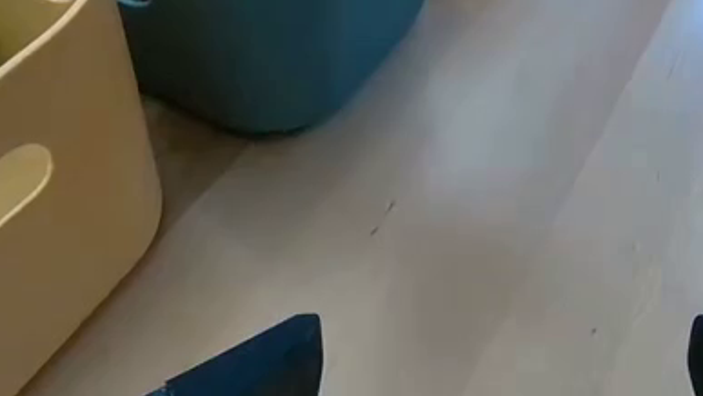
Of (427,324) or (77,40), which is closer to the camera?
(77,40)

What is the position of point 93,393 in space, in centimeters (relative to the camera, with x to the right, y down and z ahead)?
(-9.2, 7.1, 22.3)

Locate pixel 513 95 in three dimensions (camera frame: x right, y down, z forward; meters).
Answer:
(0.085, -0.053, 0.303)

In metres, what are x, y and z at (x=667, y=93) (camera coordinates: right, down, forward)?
(0.171, -0.057, 0.302)

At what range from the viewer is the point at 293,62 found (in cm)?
25.2

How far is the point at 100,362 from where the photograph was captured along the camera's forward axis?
0.753 feet

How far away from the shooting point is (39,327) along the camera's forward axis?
0.209 metres

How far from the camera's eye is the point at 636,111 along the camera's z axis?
0.967 feet

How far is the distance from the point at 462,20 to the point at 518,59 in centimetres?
4.1

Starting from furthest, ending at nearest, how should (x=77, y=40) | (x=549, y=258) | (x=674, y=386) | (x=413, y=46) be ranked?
1. (x=413, y=46)
2. (x=549, y=258)
3. (x=674, y=386)
4. (x=77, y=40)

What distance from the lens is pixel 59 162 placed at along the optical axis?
17.7 centimetres

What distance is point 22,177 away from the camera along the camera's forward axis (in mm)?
179

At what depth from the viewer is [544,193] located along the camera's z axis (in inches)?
10.50

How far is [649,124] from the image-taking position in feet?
0.950

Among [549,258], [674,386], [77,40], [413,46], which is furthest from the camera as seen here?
[413,46]

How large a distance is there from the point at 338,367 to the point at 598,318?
10.8cm

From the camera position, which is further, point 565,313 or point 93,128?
point 565,313

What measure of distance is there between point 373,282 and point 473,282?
4.2cm

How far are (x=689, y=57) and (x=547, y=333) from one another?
0.198 meters

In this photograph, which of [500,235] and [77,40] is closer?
[77,40]

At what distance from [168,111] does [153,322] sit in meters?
0.109

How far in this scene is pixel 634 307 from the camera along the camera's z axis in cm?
23.2
